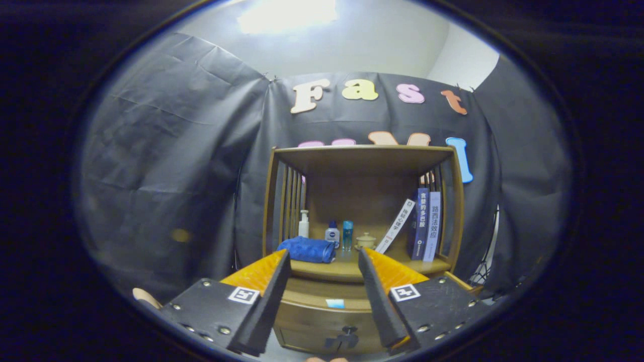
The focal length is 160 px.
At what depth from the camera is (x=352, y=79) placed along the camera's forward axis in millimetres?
921

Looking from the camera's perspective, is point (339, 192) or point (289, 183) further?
point (339, 192)

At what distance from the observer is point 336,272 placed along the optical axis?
37.5 cm

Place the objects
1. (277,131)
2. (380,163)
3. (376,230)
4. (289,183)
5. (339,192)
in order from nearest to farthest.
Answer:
(380,163) < (289,183) < (376,230) < (339,192) < (277,131)

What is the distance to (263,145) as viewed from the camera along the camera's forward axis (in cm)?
89.2

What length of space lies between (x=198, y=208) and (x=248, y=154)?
0.46m

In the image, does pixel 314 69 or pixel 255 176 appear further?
pixel 314 69

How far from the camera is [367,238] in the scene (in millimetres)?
588

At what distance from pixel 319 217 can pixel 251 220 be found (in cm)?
35.5

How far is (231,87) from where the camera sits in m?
0.71

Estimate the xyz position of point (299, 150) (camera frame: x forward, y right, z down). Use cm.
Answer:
(48.3, -8.0, -13.1)

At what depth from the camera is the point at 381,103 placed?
83.8 cm

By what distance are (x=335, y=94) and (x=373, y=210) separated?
862mm

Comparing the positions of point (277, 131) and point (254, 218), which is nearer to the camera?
point (254, 218)

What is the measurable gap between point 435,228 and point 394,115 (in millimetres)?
743

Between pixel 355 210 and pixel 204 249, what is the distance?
2.455 feet

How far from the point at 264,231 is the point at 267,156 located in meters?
0.60

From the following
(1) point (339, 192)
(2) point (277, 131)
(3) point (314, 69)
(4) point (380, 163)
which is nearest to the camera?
(4) point (380, 163)

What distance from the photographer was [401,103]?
80.8 cm

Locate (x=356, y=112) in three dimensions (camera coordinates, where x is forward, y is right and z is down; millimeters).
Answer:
(860, 181, -502)

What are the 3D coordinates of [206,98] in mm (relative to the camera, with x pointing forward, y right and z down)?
(554, -620, -530)

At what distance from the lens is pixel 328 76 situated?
38.29 inches

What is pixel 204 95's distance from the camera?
538mm
